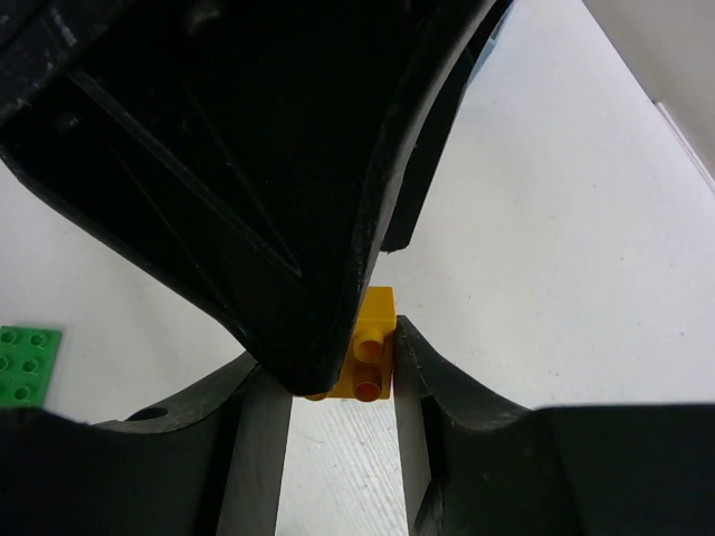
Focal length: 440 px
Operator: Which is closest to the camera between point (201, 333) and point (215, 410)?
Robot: point (215, 410)
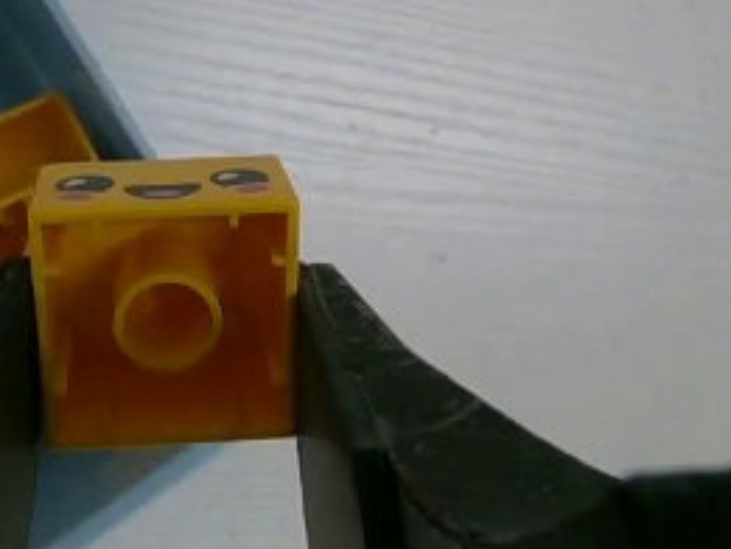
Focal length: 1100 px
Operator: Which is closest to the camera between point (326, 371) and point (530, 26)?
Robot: point (326, 371)
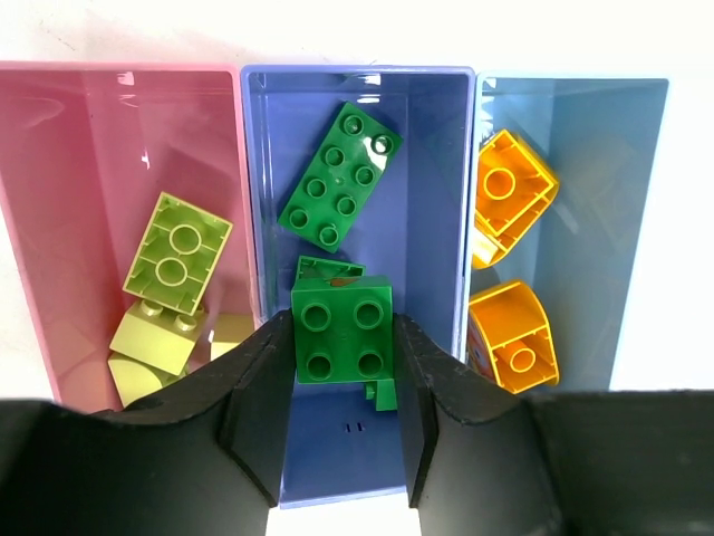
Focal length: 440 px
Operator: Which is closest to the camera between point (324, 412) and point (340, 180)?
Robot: point (340, 180)
